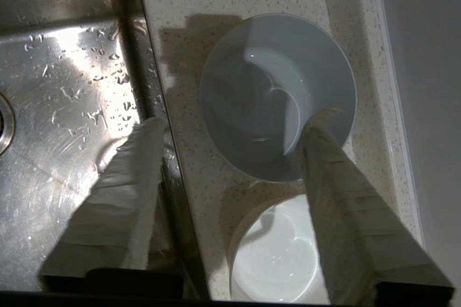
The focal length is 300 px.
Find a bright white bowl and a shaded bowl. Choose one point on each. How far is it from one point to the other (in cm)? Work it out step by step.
Bright white bowl: at (276, 259), depth: about 26.6 cm
Shaded bowl: at (266, 69), depth: about 27.2 cm
Difference in the image plane: about 17.1 cm
Depth difference = 27.2 - 26.6 = 0.6 cm
Straight-line distance = sqrt(difference in the image plane^2 + depth difference^2) = sqrt(17.1^2 + 0.6^2) = 17.1 cm
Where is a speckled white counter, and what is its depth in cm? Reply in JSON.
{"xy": [194, 176], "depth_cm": 25.4}
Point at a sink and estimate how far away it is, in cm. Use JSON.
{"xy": [20, 199], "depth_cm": 42.6}
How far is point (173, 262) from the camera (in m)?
0.448
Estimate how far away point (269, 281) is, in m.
0.267
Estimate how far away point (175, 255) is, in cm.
44.9
